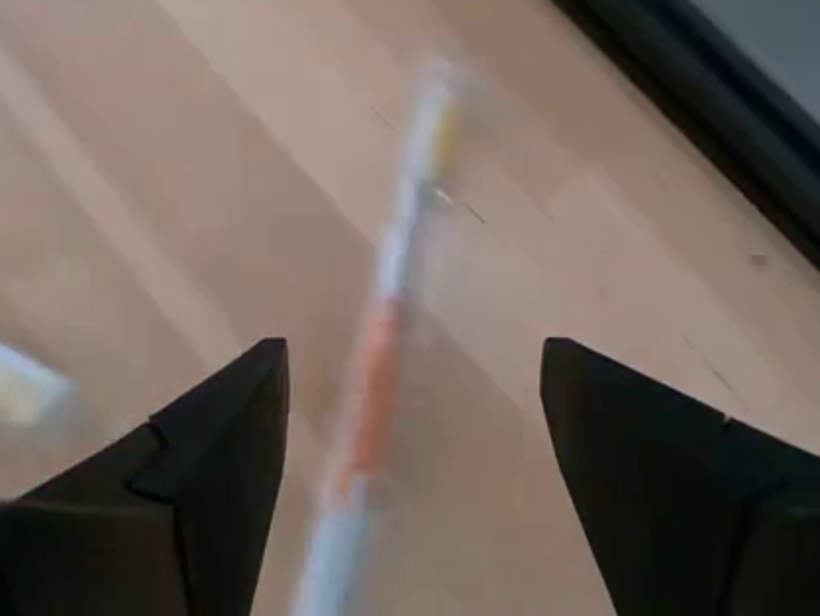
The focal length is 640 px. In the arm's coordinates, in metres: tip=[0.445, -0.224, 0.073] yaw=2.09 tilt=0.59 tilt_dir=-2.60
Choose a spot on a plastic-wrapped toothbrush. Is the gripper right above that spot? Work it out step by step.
Plastic-wrapped toothbrush: pixel (334, 548)
Going straight down, the gripper lands at: (403, 382)
Error right in the picture ≈ -0.019 m
Error up in the picture ≈ -0.046 m
Picture right, in the arm's axes = (cos(yaw), sin(yaw)) = (cos(2.09), sin(2.09)) = (-0.496, 0.868)
Picture up, in the arm's axes = (-sin(yaw), cos(yaw)) = (-0.868, -0.496)
Move = error right × picture right + error up × picture up = -0.019 × (-0.496, 0.868) + (-0.046) × (-0.868, -0.496) = (0.049, 0.006) m
Target = tip + move = (0.445, -0.224) + (0.049, 0.006) = (0.494, -0.218) m
Distance to move = √(0.049² + 0.006²) = 0.049 m
Lined up (within 0.02 m)? 0.049 ≥ 0.02, so no
